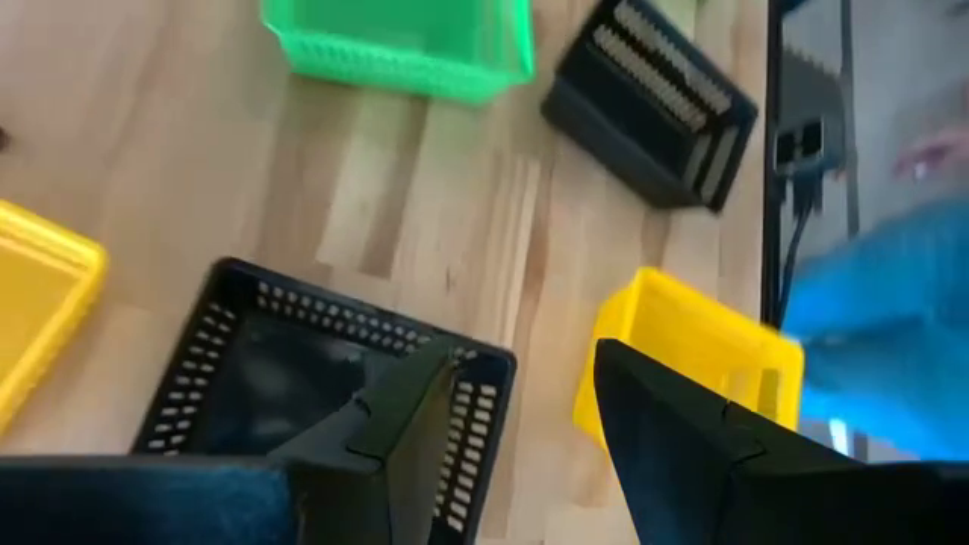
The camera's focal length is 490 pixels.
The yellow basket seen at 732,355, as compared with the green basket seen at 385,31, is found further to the right in the image.
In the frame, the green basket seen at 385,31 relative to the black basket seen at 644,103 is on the left.
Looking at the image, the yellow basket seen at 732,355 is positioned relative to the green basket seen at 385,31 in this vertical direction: down.
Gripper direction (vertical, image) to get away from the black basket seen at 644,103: down.
